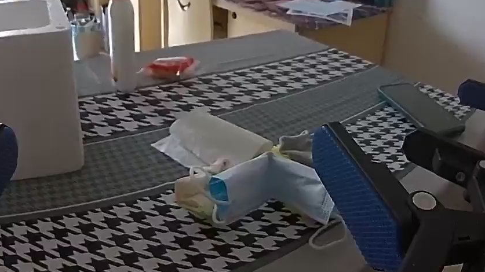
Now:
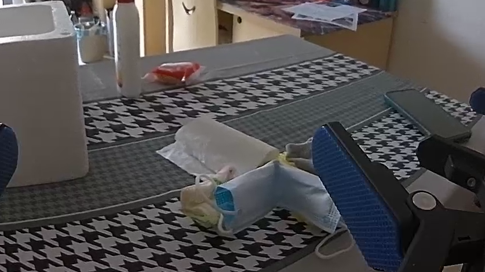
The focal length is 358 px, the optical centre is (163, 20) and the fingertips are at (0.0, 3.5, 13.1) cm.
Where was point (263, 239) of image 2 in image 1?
[258, 231]
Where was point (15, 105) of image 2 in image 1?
[12, 101]
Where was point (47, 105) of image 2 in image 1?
[41, 99]
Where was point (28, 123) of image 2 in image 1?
[25, 119]
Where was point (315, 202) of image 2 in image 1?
[308, 193]
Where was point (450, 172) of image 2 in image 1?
[438, 166]
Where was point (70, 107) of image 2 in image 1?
[66, 102]
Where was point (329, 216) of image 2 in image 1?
[322, 207]
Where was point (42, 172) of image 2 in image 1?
[38, 166]
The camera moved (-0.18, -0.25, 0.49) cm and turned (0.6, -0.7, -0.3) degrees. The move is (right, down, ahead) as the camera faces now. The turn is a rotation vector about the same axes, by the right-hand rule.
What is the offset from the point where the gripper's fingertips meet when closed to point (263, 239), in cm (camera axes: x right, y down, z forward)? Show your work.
In image 1: (258, 231)
Lens distortion: too large to triangulate
Depth ≈ 26.0 cm
Right of the camera ≈ 8.7 cm
Down from the camera ≈ 19.1 cm
Offset = (right, down, depth) − fingertips = (8.7, 19.1, 26.0) − (0.0, 3.5, 13.1) = (8.7, 15.6, 12.9) cm
Would closing now pinch that exact spot? no
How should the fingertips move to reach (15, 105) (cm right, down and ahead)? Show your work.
In image 1: (12, 101)
Lens distortion: too large to triangulate
Depth ≈ 30.4 cm
Right of the camera ≈ -13.7 cm
Down from the camera ≈ 7.9 cm
Offset = (right, down, depth) − fingertips = (-13.7, 7.9, 30.4) − (0.0, 3.5, 13.1) = (-13.7, 4.4, 17.3) cm
Would closing now pinch that exact spot? no
